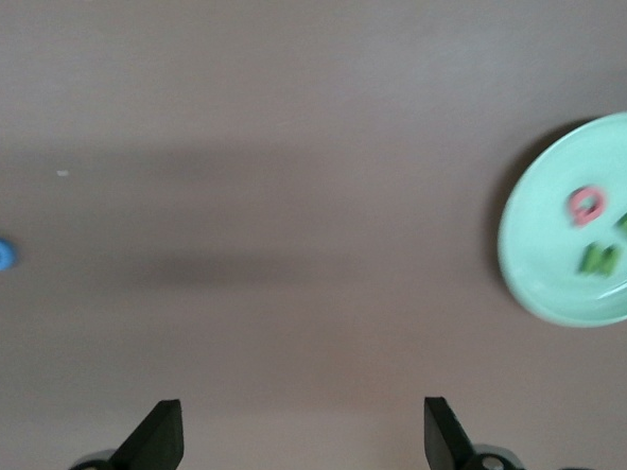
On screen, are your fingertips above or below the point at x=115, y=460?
above
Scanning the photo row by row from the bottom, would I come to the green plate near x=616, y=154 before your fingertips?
no
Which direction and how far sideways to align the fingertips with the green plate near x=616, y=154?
272 millimetres to the right
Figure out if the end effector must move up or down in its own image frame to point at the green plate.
up
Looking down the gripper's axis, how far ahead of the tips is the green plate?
roughly 217 millimetres
